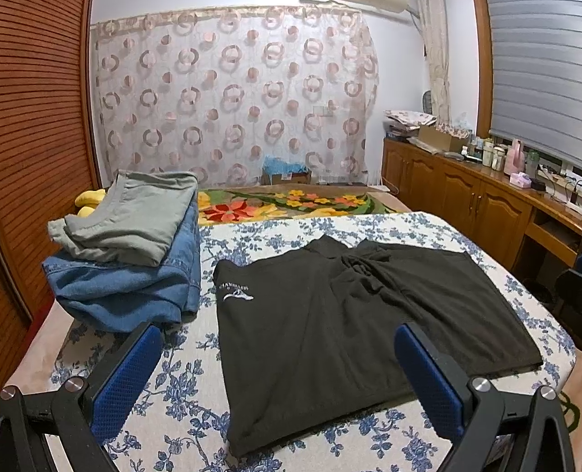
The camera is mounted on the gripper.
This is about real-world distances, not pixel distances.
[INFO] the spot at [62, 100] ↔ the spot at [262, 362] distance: 117.5 cm.
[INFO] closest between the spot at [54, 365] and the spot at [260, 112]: The spot at [54, 365].
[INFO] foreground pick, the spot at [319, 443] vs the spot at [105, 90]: The spot at [319, 443].
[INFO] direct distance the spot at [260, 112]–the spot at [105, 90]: 126.6 cm.
